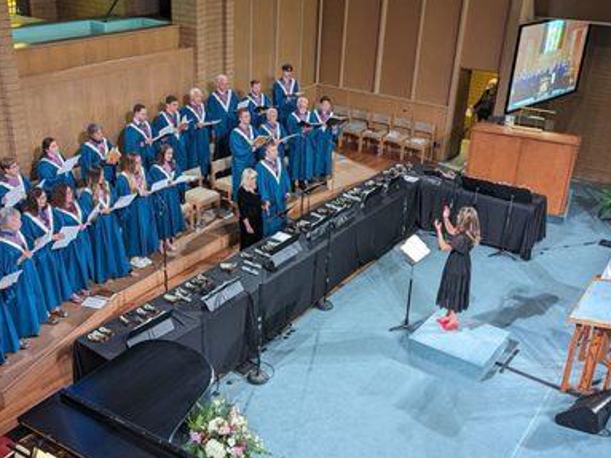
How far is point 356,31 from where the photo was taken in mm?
14724

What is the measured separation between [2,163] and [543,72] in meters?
9.78

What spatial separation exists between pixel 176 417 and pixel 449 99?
1073 cm

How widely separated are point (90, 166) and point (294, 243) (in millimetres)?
3144

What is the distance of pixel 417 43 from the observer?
1419 cm

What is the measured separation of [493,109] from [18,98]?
9.09 m

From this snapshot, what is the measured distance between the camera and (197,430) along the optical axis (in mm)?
4903

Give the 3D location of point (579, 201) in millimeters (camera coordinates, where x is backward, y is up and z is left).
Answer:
(-13187, 493, -5000)

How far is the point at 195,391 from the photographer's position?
5137 millimetres

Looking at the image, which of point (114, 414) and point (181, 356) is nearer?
point (114, 414)

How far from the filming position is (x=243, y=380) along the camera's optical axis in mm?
7435

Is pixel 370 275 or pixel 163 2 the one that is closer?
pixel 370 275

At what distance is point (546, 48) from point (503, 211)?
4.29 metres

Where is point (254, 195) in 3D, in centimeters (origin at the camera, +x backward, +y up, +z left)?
(-888, 42, 65)

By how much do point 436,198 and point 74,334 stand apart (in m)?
6.01

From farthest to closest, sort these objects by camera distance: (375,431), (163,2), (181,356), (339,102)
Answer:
(339,102) > (163,2) > (375,431) > (181,356)

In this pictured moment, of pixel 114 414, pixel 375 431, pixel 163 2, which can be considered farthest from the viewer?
pixel 163 2

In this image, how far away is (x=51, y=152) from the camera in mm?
8550

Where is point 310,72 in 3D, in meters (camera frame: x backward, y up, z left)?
(-15.31, 3.38, -0.10)

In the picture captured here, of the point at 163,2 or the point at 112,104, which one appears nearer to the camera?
the point at 112,104

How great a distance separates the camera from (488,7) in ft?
43.5

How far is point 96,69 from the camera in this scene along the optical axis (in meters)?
10.1

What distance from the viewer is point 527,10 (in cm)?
1303
